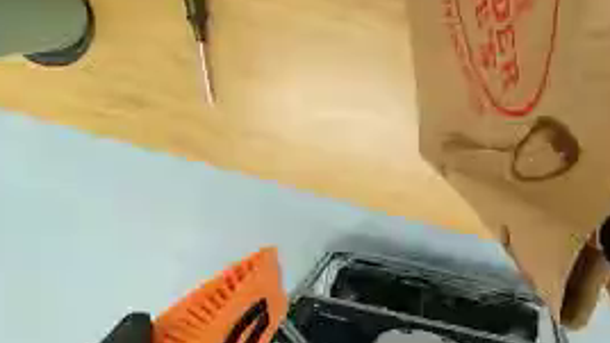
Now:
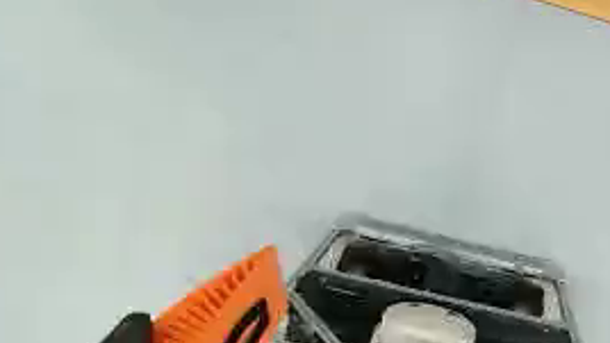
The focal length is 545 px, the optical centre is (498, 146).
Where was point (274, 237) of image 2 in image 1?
hidden
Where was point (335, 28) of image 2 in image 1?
hidden
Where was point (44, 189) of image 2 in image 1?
[27, 297]
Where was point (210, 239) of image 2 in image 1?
hidden
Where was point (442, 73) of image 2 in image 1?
hidden
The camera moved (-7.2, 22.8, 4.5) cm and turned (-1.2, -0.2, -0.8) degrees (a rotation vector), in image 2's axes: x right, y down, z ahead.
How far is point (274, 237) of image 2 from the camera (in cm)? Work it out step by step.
Same point in image 1: hidden, so can't triangulate
Estimated depth ≈ 134.2 cm
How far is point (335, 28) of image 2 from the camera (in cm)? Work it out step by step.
Same point in image 1: hidden, so can't triangulate
Estimated depth ≈ 123.8 cm
